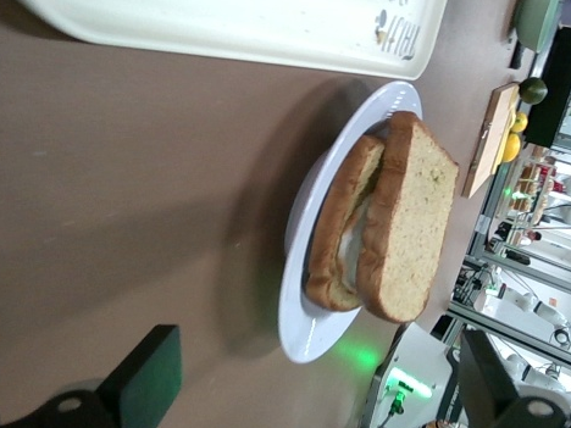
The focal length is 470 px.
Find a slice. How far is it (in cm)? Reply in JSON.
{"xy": [409, 212], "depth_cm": 34.4}
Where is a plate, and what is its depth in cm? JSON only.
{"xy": [311, 328], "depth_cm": 35.0}
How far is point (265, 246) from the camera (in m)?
0.30
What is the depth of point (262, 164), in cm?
26.9
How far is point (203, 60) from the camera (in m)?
0.20
